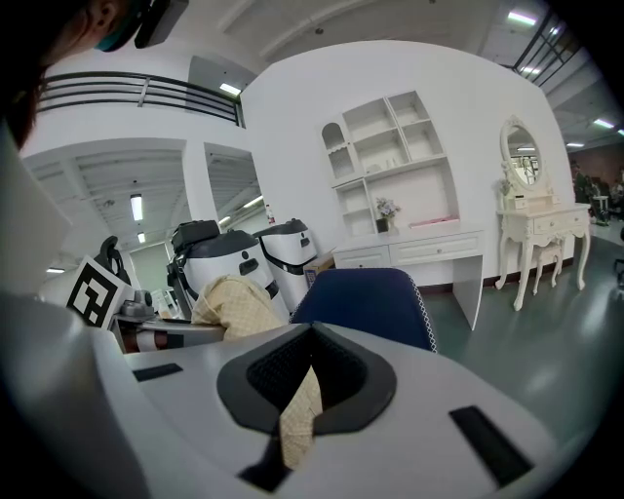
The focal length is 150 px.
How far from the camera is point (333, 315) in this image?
39.6 cm

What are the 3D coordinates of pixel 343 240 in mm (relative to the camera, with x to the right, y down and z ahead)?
(303, -106, 1480)

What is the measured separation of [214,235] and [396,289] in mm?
970

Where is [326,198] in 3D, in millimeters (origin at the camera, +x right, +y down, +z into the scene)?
(124, -539, 1457)

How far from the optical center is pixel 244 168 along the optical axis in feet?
8.400

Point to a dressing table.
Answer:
(531, 230)

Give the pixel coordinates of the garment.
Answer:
[297, 419]

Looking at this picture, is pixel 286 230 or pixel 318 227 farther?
pixel 318 227

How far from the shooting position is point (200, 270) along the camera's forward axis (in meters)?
0.635

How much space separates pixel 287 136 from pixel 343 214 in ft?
4.013

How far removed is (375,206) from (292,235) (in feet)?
2.678

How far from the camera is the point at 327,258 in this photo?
1.167m

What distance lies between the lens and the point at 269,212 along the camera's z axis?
4.387ft

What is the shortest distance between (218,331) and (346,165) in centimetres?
149.3

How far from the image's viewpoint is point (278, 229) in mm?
1240

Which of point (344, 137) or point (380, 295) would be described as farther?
point (344, 137)

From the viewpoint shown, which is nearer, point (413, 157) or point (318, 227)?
point (413, 157)

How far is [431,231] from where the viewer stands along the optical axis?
0.794 meters

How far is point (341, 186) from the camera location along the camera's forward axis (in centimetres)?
119.6
